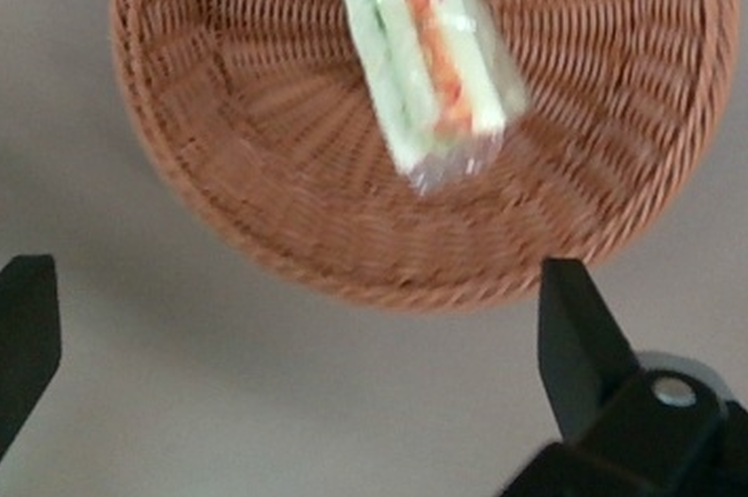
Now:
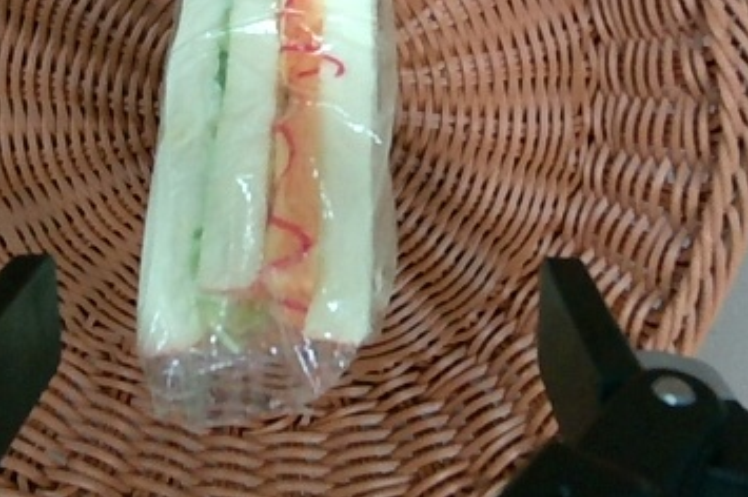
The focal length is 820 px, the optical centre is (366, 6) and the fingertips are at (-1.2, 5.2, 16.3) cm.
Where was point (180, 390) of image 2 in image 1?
[429, 182]
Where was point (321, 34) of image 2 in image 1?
out of view
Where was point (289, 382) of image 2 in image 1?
[474, 157]
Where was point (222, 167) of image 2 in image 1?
[402, 71]
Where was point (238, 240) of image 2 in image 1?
[424, 103]
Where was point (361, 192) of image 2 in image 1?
[475, 57]
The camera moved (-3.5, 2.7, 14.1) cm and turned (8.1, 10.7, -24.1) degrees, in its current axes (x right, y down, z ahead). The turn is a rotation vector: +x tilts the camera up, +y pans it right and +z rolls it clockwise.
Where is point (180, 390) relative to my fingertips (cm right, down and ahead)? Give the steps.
Match in image 1: (429, 182)
Lens distortion: small
With the camera's turn undone = (429, 182) rotated by (-8.1, -10.7, 24.1) degrees = (172, 286)
Parallax in y = 286 - 390 = -104 px
Pixels from centre = 286 - 6 = 280 px
Depth = (focal length × move down - pixels from centre × move ahead) / parallax = (820 × 2.7 - 280 × 14.1) / (-104) = (2214 - 3948) / (-104) = -1734 / (-104) = 16.7 cm
Right of the camera = (x - centre x) × depth / focal length = (180 - 366) × 16.7 / 820 = -3.8 cm
Down from the camera = (y - centre y) × depth / focal length = (390 - 6) × 16.7 / 820 = 7.8 cm
From the fingertips = (right, down, depth) - fingertips = (-3.8, 7.8, 16.7) - (-1.2, 5.2, 16.3) = (-2.6, 2.6, 0.4) cm
Would closing now pinch that exact spot? no
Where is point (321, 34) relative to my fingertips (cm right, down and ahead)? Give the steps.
Match in image 1: out of view, so can't triangulate
Depth ≈ 19.2 cm
Right of the camera = (x - centre x) × depth / focal length = (321 - 366) × 19.2 / 820 = -1.1 cm
Down from the camera = (y - centre y) × depth / focal length = (34 - 6) × 19.2 / 820 = 0.7 cm
From the fingertips = (right, down, depth) - fingertips = (-1.1, 0.7, 19.2) - (-1.2, 5.2, 16.3) = (0.1, -4.5, 2.9) cm
Would closing now pinch that exact spot? no
